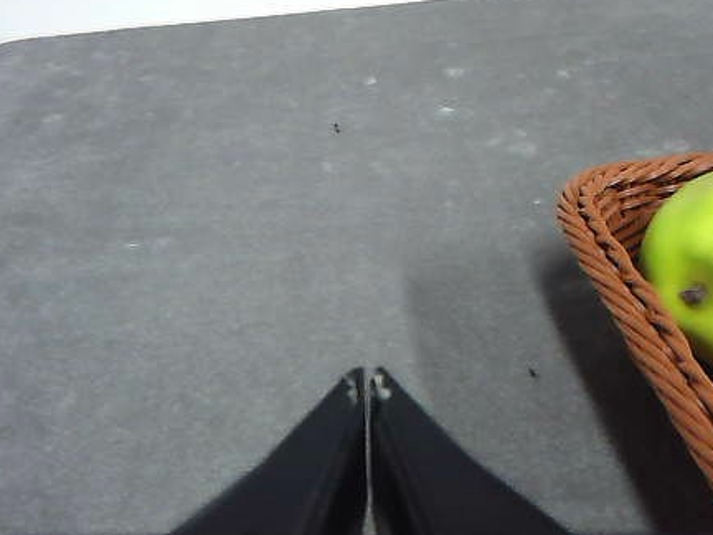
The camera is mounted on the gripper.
Question: Pick the nearer of point <324, 497> and point <357, 388>.
Answer: point <324, 497>

Question: Taking 0.2 meters as the threshold, is point <566, 284> beyond it from the camera? Reply YES or NO.
Answer: YES

Question: I'd like the distance from the camera to point <129, 516>.
Answer: 0.260 meters

